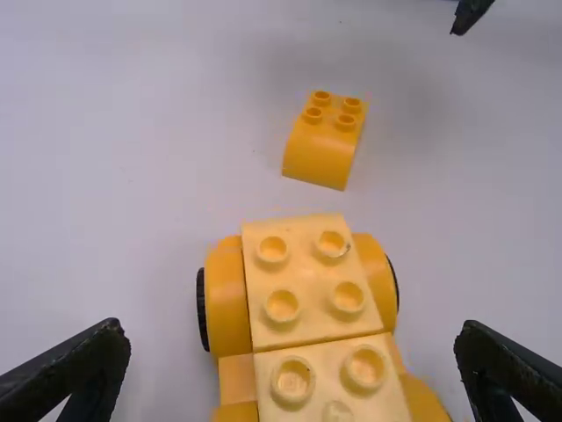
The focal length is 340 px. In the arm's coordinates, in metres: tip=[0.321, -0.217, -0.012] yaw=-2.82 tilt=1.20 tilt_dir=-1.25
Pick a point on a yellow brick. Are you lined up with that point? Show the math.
Yellow brick: at (344, 380)
Where the gripper would land if it went straight down: (290, 338)
Error right in the image ≈ 0.013 m
Error up in the image ≈ -0.015 m
Image right, in the arm's axes = (cos(yaw), sin(yaw)) = (cos(-2.82), sin(-2.82)) = (-0.949, -0.316)
Image up, in the arm's axes = (-sin(yaw), cos(yaw)) = (0.316, -0.949)
Move = error right × image right + error up × image up = 0.013 × (-0.949, -0.316) + (-0.015) × (0.316, -0.949) = (-0.017, 0.010) m
Goal = tip + move = (0.321, -0.217) + (-0.017, 0.010) = (0.304, -0.207) m
Distance to move = √((-0.017)² + 0.010²) = 0.01972 m
Lined up (within 0.02 m)? 0.01972 < 0.02, so yes
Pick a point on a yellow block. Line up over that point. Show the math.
Yellow block: at (327, 131)
Where the gripper would land if it went straight down: (290, 338)
Error right in the image ≈ 0.019 m
Error up in the image ≈ 0.100 m
Image right, in the arm's axes = (cos(yaw), sin(yaw)) = (cos(-2.82), sin(-2.82)) = (-0.949, -0.316)
Image up, in the arm's axes = (-sin(yaw), cos(yaw)) = (0.316, -0.949)
Move = error right × image right + error up × image up = 0.019 × (-0.949, -0.316) + 0.100 × (0.316, -0.949) = (0.014, -0.101) m
Goal = tip + move = (0.321, -0.217) + (0.014, -0.101) = (0.335, -0.318) m
Distance to move = √(0.014² + (-0.101)²) = 0.102 m
Already lined up (within 0.02 m)? 0.102 ≥ 0.02, so no
